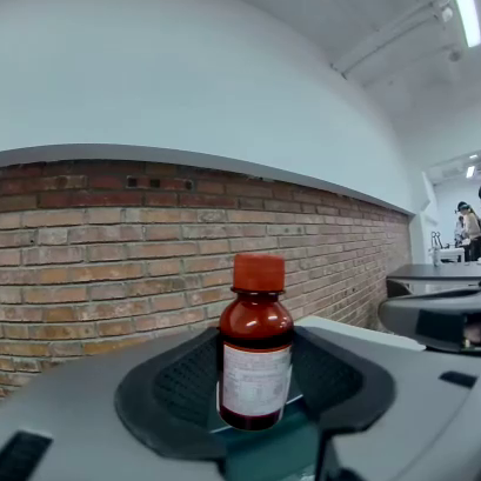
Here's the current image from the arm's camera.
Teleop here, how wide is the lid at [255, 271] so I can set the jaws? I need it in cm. Somewhere near 2.7 centimetres.
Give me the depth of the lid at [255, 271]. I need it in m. The camera is 0.092 metres from the lid at [255, 271].
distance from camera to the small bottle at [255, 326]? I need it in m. Maybe 0.085 metres.
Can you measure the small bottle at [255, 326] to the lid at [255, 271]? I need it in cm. Approximately 2.9 centimetres.
